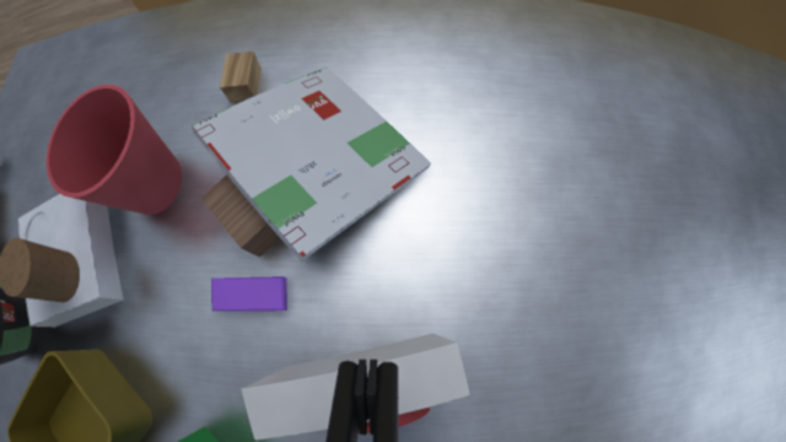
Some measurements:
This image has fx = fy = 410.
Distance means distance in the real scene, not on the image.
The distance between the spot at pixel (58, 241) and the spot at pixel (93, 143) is 9 cm.
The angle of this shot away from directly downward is 13 degrees.
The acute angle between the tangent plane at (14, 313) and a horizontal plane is 80 degrees.
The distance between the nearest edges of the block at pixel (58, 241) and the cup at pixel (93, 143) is 2 cm.
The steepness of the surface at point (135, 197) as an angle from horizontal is 83 degrees.
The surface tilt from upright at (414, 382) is 90 degrees.
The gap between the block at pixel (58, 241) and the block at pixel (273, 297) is 9 cm.
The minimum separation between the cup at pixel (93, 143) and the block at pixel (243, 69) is 6 cm.
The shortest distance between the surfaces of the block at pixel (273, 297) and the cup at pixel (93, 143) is 7 cm.
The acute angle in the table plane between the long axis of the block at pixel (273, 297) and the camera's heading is 83 degrees.
